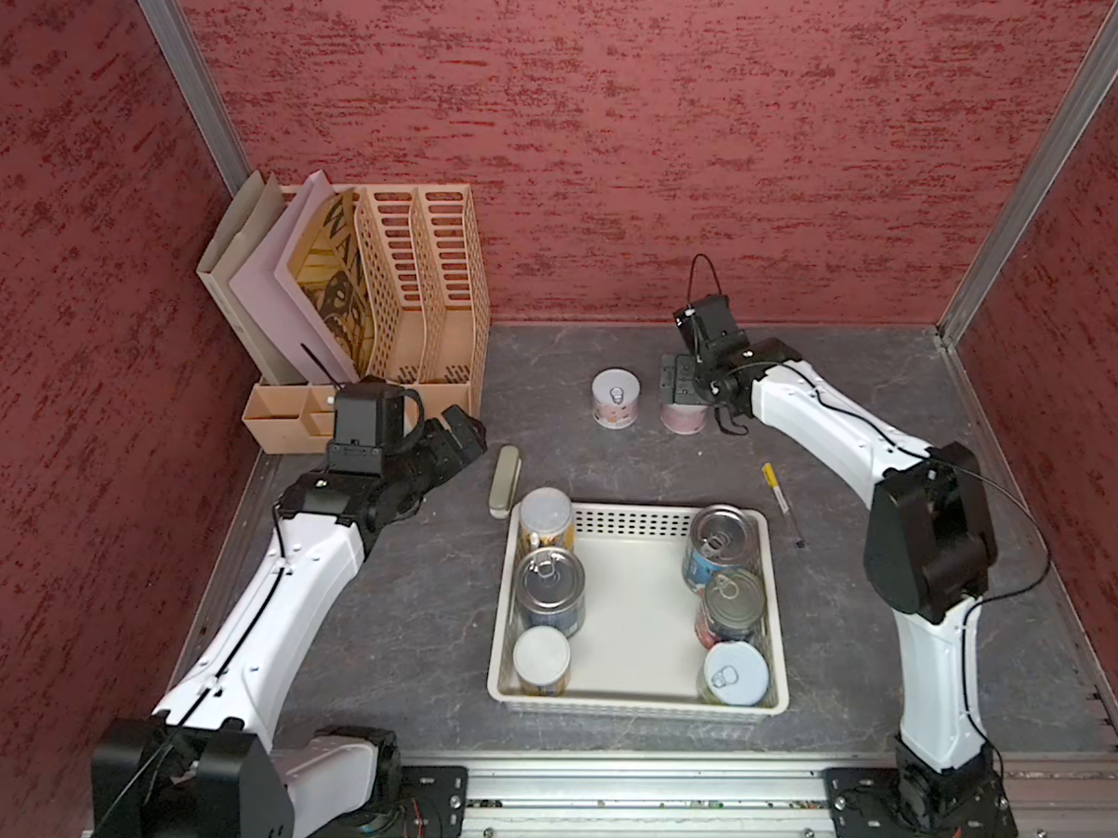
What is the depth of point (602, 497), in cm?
101.9
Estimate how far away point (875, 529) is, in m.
0.561
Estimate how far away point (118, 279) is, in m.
0.782
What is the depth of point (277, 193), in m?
1.022
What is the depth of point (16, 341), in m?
0.645
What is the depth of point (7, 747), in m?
0.639
